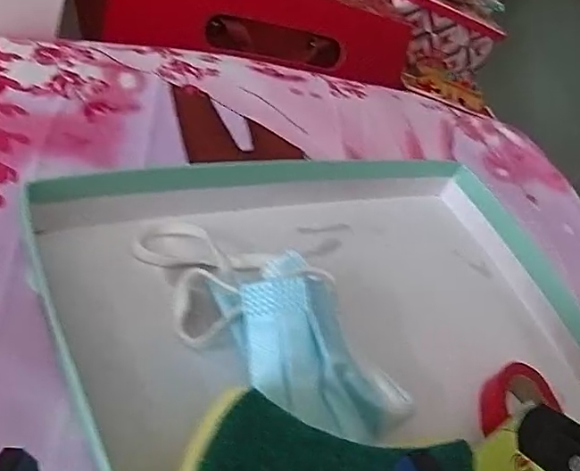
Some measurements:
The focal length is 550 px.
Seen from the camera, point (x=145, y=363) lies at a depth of 20.1 centimetres.
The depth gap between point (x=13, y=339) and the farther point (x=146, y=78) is 15.7 centimetres.
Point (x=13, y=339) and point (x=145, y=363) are 5.2 centimetres apart.
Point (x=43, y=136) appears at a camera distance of 26.7 centimetres.
